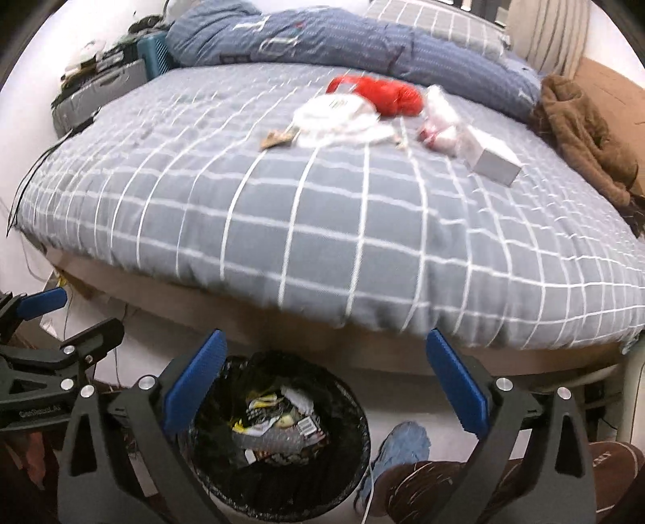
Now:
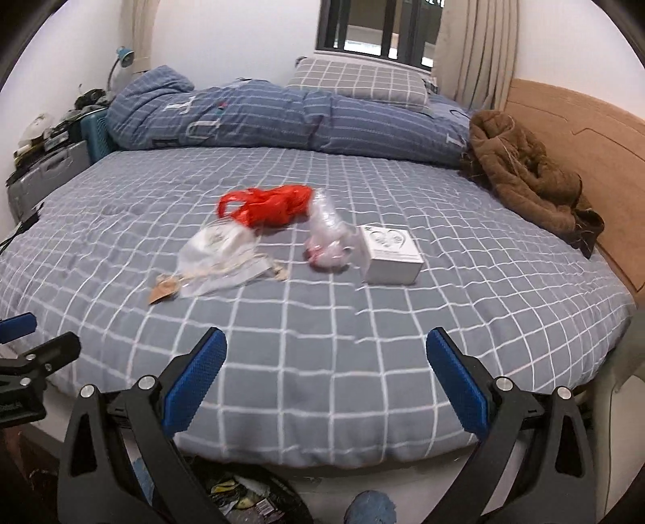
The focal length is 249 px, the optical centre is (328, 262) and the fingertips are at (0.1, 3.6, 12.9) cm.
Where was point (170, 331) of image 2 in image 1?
[295, 168]
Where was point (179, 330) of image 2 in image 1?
[306, 167]
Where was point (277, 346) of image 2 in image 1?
[418, 190]
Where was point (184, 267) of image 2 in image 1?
[300, 122]
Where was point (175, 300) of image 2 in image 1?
[292, 149]
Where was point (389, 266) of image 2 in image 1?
[495, 161]
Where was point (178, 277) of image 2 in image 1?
[295, 129]
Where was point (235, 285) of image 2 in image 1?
[360, 143]
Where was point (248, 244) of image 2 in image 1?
[369, 114]
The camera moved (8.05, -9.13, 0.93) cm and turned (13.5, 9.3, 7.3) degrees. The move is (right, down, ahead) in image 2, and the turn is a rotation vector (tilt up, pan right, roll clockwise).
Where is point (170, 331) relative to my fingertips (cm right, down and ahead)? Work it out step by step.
Same point in image 1: (295, 168)
Lens distortion: too large to triangulate
Estimated depth ≈ 19.3 cm
Right of the camera ≈ -14.8 cm
Down from the camera ≈ 6.5 cm
From the fingertips = (right, down, depth) − fingertips = (-14.8, 6.5, 19.3) − (0.1, 3.6, 12.9) = (-14.9, 2.9, 6.4) cm
Is that point where the fingertips would close? no
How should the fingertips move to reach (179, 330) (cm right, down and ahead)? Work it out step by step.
Same point in image 1: (306, 167)
Lens distortion: too large to triangulate
Estimated depth ≈ 19.6 cm
Right of the camera ≈ -13.9 cm
Down from the camera ≈ 6.3 cm
From the fingertips = (right, down, depth) − fingertips = (-13.9, 6.3, 19.6) − (0.1, 3.6, 12.9) = (-14.0, 2.7, 6.7) cm
Is that point where the fingertips would close? no
